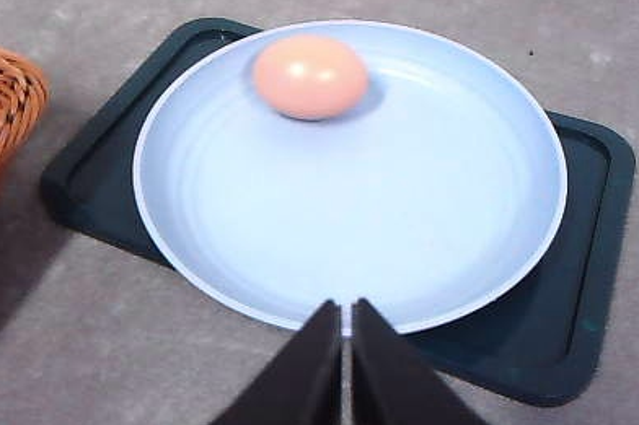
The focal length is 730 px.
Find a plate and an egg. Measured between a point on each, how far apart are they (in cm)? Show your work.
Plate: pixel (418, 202), depth ≈ 35.2 cm
Egg: pixel (308, 77), depth ≈ 36.1 cm
Gap across the image ≈ 8.1 cm
Depth gap = 36.1 - 35.2 = 0.9 cm
Total distance = sqrt(gap across the image^2 + depth gap^2) = sqrt(8.1^2 + 0.9^2) = 8.1 cm
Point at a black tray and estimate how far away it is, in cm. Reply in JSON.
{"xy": [530, 346], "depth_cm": 30.6}
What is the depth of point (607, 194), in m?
0.36
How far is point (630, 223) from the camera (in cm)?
35.8
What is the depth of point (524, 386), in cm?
29.2
